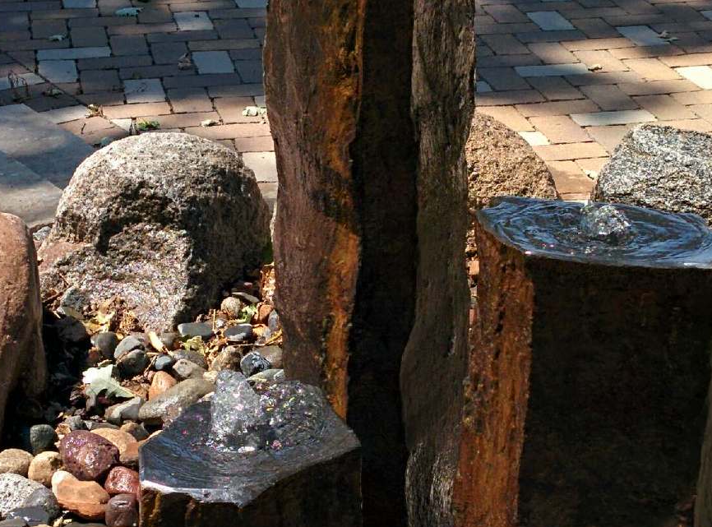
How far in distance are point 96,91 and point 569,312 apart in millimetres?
4407

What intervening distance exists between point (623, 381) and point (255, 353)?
196 cm

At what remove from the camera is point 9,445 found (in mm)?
3421

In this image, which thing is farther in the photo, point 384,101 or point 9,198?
point 9,198

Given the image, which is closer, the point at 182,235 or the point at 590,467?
the point at 590,467

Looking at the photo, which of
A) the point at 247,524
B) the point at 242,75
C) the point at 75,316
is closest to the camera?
the point at 247,524

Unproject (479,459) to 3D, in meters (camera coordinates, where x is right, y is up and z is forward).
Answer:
(0.19, -0.30, 2.14)

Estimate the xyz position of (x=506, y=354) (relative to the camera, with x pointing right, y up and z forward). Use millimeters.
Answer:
(216, -131, 2020)

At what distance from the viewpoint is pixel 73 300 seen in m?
4.04

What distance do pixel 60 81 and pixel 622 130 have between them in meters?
2.40

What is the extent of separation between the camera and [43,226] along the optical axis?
14.6ft

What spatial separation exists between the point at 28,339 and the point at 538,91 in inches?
129

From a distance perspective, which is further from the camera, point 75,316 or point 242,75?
point 242,75

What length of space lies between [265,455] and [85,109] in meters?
4.12

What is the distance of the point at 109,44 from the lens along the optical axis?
665cm

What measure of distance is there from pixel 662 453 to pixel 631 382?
12cm

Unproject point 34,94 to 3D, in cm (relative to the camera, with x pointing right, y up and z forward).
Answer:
(-136, 71, 600)

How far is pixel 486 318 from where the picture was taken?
2.06 m

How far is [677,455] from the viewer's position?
1974 millimetres

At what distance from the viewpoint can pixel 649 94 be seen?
6.12m

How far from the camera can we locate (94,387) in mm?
3672

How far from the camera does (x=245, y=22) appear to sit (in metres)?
6.98

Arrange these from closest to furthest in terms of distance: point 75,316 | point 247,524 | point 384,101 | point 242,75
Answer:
point 247,524, point 384,101, point 75,316, point 242,75
